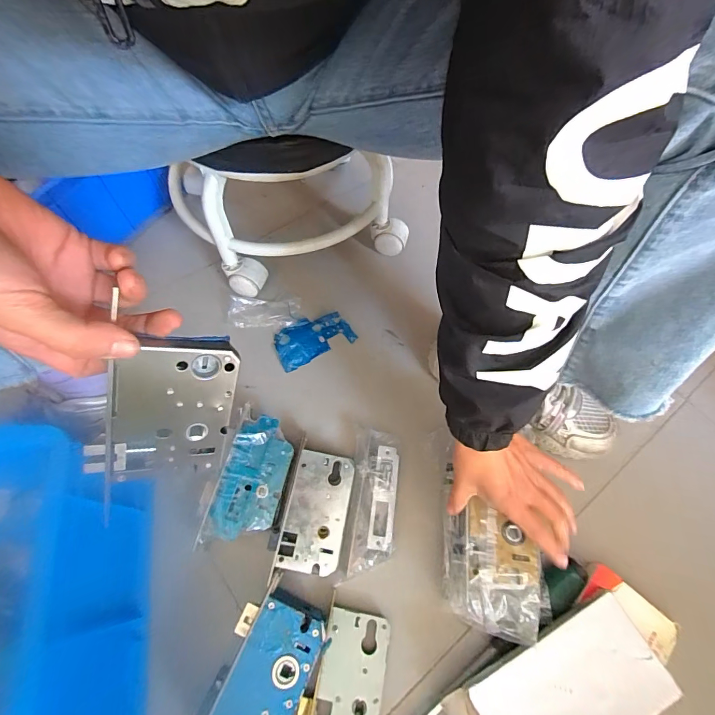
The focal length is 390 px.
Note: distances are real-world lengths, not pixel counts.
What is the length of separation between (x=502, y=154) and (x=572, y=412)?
0.37 m

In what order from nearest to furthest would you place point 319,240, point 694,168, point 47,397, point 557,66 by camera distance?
point 557,66 → point 694,168 → point 47,397 → point 319,240

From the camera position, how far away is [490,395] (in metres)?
0.30

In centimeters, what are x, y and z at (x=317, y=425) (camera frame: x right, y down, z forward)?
(-5.1, 8.8, 50.6)

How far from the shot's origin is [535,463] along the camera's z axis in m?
0.38

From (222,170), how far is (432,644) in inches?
22.11

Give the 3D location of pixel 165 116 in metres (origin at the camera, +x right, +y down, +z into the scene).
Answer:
(-0.155, -0.194, 0.313)

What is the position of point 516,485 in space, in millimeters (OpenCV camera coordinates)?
(146, 117, 358)

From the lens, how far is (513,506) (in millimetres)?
359

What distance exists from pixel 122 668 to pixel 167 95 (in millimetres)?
514

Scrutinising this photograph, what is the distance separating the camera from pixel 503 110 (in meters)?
0.17

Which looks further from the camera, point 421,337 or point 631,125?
point 421,337

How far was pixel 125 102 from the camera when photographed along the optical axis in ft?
0.96

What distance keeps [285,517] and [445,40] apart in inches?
17.46

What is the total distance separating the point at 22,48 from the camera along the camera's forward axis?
0.25 meters

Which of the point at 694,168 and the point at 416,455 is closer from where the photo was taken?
the point at 694,168

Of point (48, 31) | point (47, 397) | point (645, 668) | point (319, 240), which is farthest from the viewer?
point (319, 240)

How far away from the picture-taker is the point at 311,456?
457mm

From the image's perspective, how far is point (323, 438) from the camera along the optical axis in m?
0.49

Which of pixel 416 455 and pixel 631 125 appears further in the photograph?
pixel 416 455

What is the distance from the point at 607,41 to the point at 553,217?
0.08 metres

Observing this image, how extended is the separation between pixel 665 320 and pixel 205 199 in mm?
477

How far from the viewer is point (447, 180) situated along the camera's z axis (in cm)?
24.3
